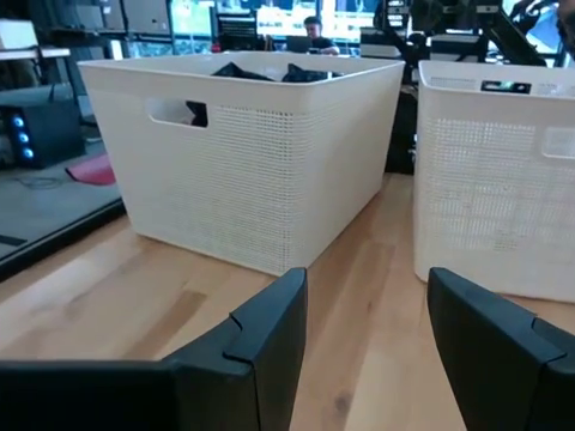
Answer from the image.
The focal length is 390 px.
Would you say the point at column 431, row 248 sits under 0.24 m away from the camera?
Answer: no
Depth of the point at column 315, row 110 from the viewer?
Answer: approx. 0.360 m
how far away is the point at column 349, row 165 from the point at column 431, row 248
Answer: approx. 0.152 m
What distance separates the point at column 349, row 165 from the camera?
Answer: approx. 0.487 m
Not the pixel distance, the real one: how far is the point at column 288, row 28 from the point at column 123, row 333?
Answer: approx. 4.482 m
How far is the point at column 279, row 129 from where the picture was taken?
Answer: approx. 0.359 m
